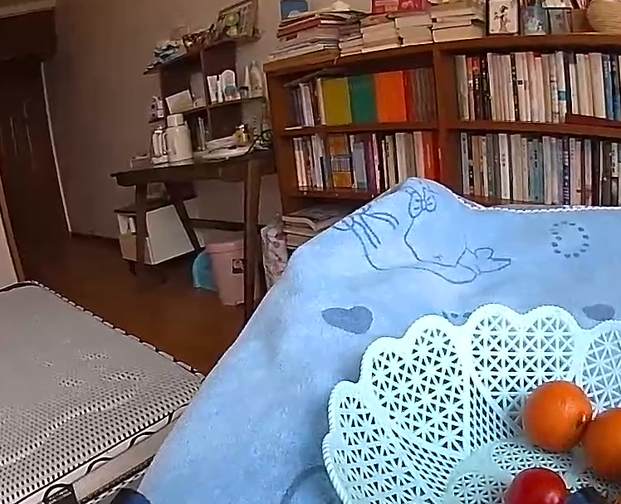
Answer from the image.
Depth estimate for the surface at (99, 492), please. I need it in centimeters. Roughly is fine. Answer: ~85 cm
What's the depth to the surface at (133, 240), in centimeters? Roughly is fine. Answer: ~329 cm
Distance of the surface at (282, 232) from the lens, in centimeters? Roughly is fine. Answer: ~224 cm
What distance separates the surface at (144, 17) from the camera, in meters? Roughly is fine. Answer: ~3.18 m
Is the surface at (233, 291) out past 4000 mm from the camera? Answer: No
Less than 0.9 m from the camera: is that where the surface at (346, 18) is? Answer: No
